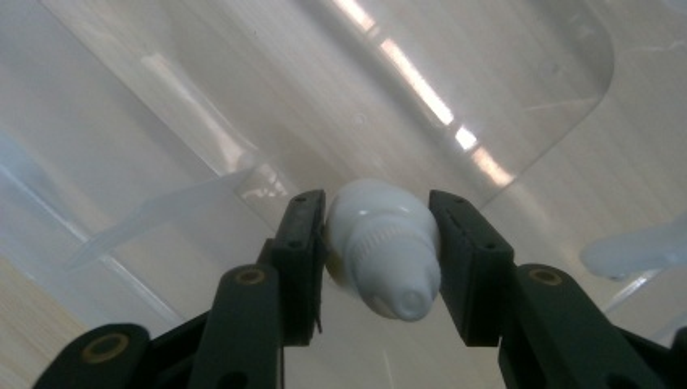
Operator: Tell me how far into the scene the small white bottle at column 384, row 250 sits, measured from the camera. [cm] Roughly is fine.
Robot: 7 cm.
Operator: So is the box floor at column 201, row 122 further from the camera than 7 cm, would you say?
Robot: Yes.
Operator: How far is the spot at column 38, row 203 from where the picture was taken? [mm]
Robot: 178 mm.
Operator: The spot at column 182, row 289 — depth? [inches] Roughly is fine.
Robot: 7 in.
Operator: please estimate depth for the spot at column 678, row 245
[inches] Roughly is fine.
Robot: 7 in.
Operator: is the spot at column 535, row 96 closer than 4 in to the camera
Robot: No.
